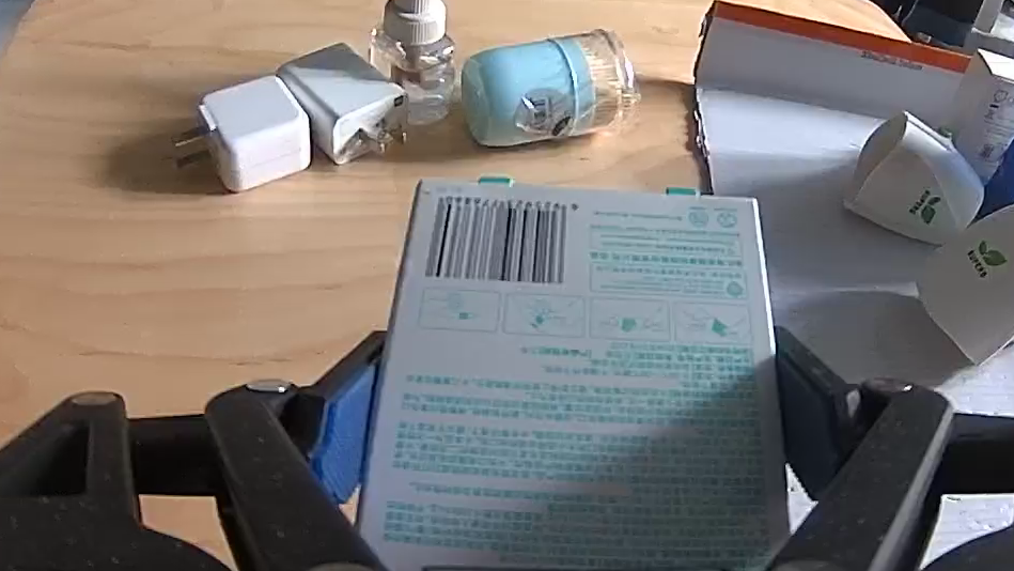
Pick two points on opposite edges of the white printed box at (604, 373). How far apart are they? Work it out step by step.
Physical size ~ 6.6 cm
Endpoints: (376, 388), (773, 362)
Size in pixels = sqrt((773 - 376)**2 + (388 - 362)**2) = 398 px
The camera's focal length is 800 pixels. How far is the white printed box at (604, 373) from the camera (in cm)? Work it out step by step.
Depth = focal length * physical size / size in pixels = 800 * 6.6 / 398 = 13.3 cm
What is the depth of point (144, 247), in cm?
27.8
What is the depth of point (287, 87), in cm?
33.0
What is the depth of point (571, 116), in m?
0.349
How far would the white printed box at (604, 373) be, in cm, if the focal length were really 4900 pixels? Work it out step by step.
Depth = focal length * physical size / size in pixels = 4900 * 6.6 / 398 = 81.3 cm
